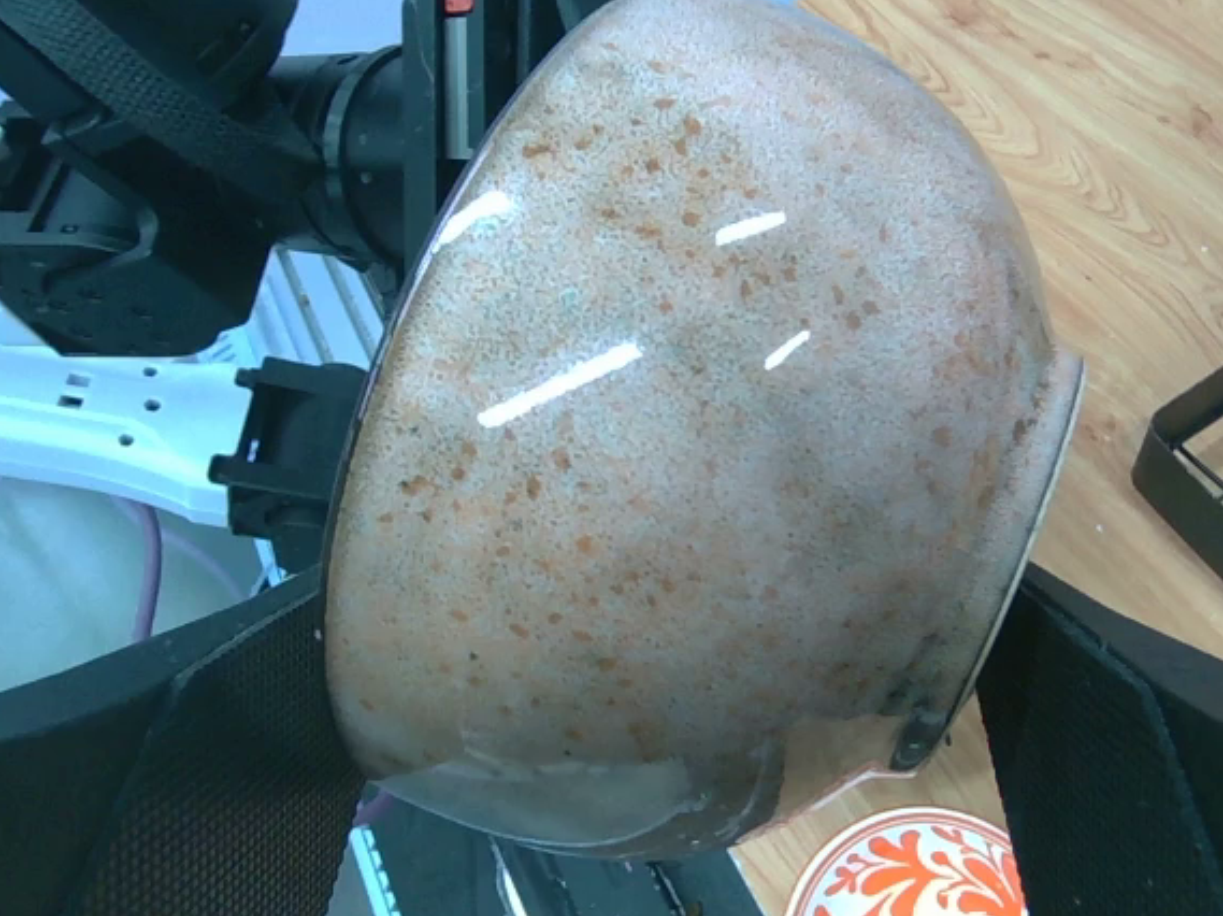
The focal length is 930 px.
Input: How wide does the hand have to open to take the speckled brown-grey bowl near column 712, row 433?
Output: About 7.3 centimetres
Input: What's the depth to the speckled brown-grey bowl near column 712, row 433?
Output: About 9.0 centimetres
